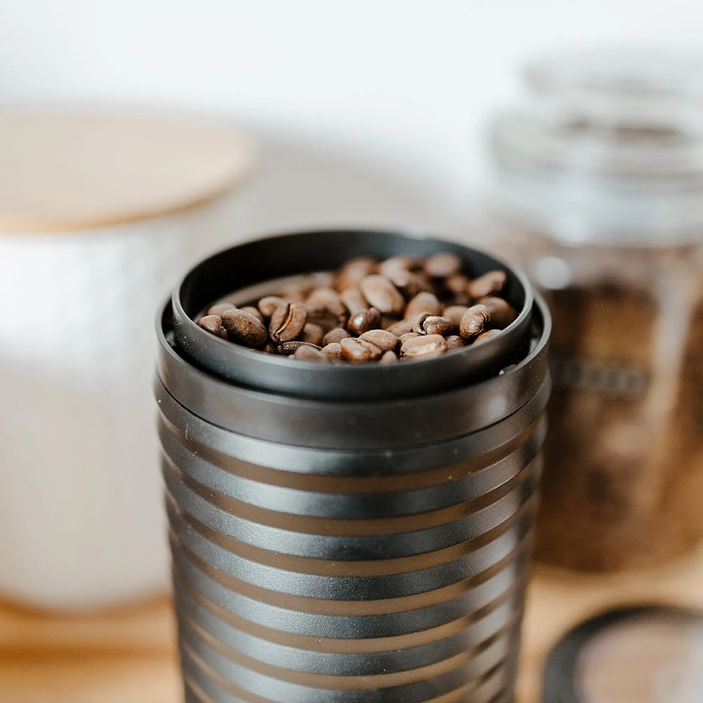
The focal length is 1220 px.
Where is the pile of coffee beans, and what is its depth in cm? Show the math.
Location: (372, 312)
Edge pixels: (200, 326), (504, 301)
Size in the image = sqrt((504 - 200)**2 + (326 - 301)**2) = 305 px
Real size ~ 6.2 cm
Depth = focal length * real size / size in the image = 1220 * 6.2 / 305 = 24.8 cm
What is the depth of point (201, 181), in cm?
29.9
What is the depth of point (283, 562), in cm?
22.1
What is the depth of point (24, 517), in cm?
31.4
